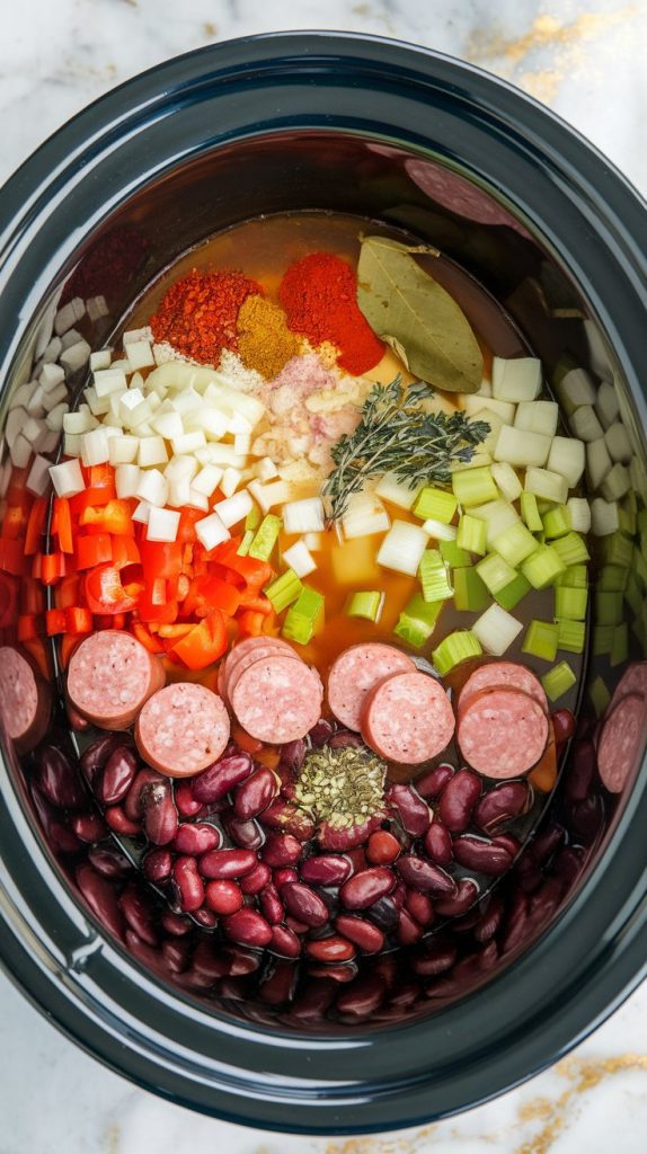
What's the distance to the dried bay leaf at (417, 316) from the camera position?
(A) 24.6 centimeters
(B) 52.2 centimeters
(B) 52.2 centimeters
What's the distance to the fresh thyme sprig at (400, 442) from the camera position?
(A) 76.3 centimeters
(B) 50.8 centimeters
(B) 50.8 centimeters
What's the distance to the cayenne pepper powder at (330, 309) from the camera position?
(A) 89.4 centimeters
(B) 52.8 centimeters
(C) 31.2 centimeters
(B) 52.8 centimeters
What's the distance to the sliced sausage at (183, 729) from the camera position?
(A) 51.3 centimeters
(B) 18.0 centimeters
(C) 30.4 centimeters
(A) 51.3 centimeters
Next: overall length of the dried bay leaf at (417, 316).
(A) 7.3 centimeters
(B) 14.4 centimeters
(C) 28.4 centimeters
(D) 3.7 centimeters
(A) 7.3 centimeters
